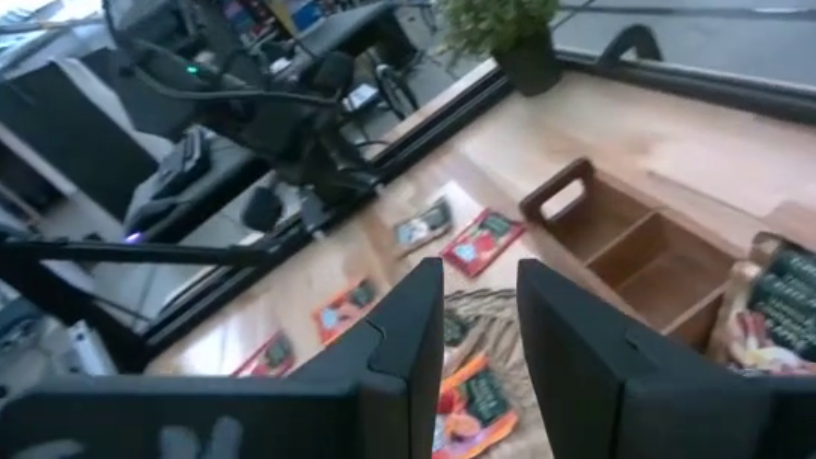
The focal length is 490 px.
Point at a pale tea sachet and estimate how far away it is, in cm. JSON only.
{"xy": [425, 224], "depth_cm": 57.0}
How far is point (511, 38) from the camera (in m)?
0.586
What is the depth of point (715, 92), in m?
0.453
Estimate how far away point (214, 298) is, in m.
0.684
